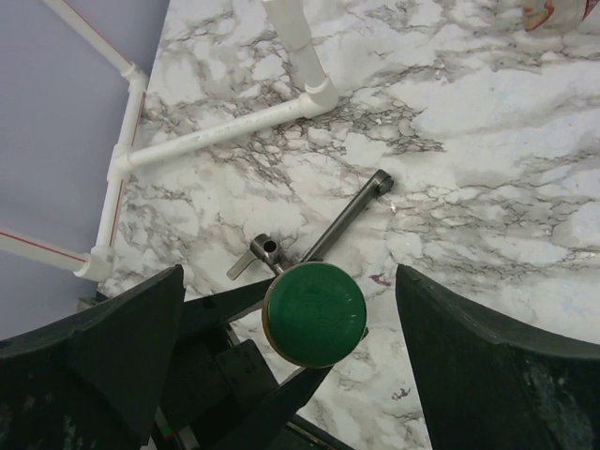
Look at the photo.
Operator: If the arm is centered on the green cap @ (315, 308) and needs to be centered on the bottle @ (553, 16), does it move right or left in the camera view?
Robot: right
Operator: Would you need to subtract from the bottle @ (553, 16)'s x-coordinate to reach the centre's x?
Robot: yes
